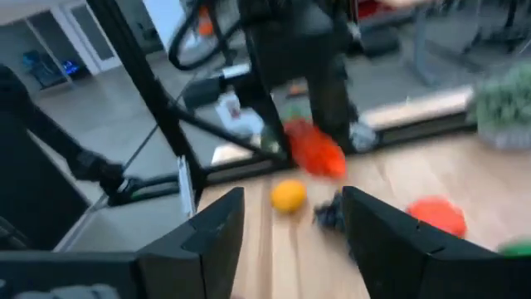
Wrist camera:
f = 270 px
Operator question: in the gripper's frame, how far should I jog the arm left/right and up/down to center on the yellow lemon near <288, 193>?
3.1 cm right, then 20.5 cm down.
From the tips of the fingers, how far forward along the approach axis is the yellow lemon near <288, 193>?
36.3 cm.
